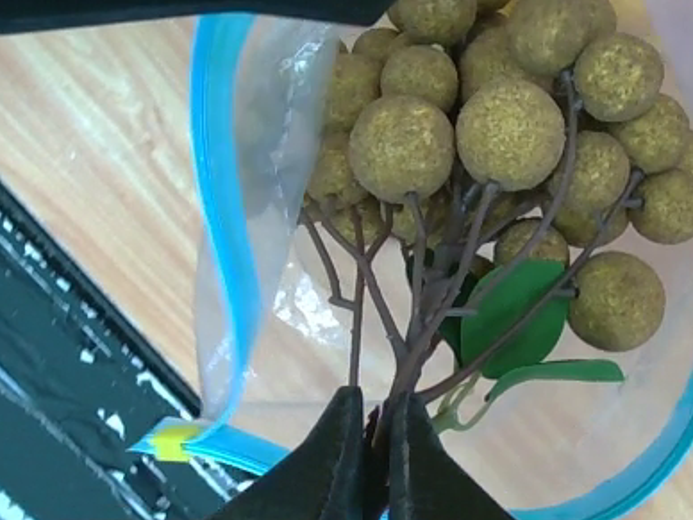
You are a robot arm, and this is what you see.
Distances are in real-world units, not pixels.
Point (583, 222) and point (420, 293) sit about 2.0 inches from each other.
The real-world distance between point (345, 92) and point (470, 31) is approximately 1.6 inches.
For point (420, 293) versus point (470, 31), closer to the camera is point (420, 293).
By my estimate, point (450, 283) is 6.7 inches from the camera.
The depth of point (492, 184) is 6.8 inches.
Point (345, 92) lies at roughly 7.5 inches from the camera.
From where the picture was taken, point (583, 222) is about 7.2 inches away.
